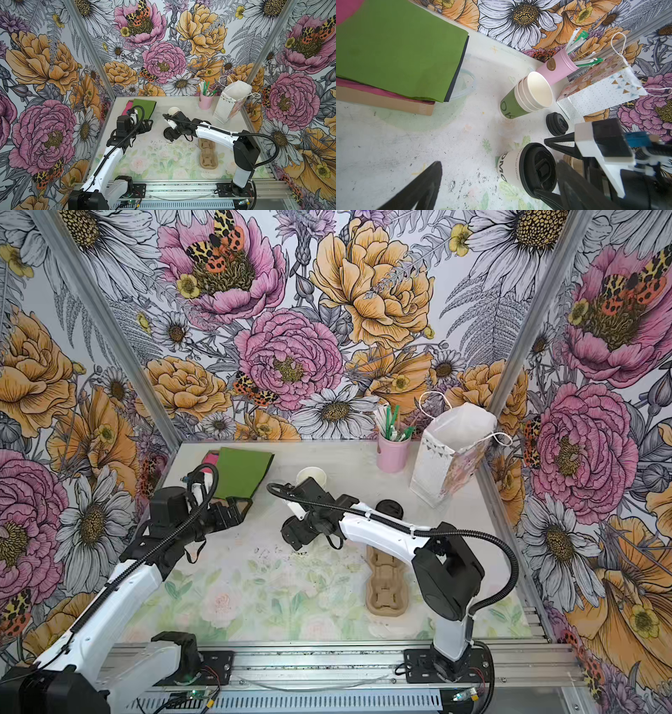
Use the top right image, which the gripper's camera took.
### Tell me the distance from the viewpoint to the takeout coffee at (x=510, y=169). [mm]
242 mm

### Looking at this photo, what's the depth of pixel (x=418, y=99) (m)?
0.214 m

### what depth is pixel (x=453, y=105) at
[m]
0.298 m

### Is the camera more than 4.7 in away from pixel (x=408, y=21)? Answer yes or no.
Yes

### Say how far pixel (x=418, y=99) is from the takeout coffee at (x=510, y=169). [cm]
21.7 cm

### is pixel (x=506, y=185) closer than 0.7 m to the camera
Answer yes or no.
Yes

